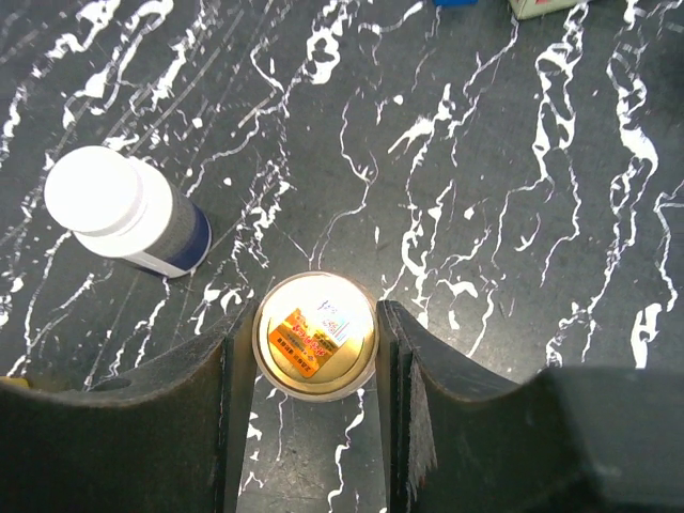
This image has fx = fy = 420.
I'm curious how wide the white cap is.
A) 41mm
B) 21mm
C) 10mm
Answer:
A
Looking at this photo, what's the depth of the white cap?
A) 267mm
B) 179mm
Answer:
B
